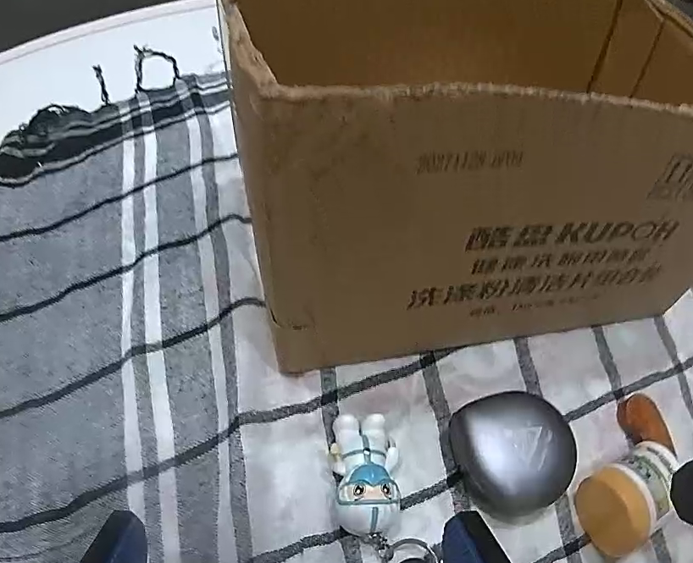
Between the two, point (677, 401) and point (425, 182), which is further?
point (677, 401)

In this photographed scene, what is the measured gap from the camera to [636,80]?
10.21 inches

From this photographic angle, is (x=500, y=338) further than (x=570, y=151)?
Yes

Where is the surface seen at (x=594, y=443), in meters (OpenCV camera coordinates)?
(0.124, 0.073, 0.226)

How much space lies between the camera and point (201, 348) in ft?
0.792

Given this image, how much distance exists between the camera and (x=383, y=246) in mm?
167

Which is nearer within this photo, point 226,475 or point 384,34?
point 226,475

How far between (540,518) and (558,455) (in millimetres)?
33

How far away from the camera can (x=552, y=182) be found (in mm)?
155

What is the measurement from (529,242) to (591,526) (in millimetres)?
127

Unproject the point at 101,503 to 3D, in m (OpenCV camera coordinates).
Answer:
(-0.107, 0.094, 0.193)

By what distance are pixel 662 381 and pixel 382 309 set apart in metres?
0.175

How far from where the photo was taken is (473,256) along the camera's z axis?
181 mm

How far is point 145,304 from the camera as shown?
0.825 feet

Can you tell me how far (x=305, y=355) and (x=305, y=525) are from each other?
0.235 ft

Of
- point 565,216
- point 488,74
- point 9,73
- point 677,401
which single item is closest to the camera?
point 565,216

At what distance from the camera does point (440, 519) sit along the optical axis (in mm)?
201

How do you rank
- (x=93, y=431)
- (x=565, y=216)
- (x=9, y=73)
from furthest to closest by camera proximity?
(x=9, y=73)
(x=93, y=431)
(x=565, y=216)

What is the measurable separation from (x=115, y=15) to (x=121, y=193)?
0.307m

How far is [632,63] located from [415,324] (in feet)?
0.701

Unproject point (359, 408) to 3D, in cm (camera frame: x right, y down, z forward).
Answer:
(0.6, 5.6, 22.7)

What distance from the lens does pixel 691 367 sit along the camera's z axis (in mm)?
256

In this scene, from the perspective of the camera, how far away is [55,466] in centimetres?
20.0
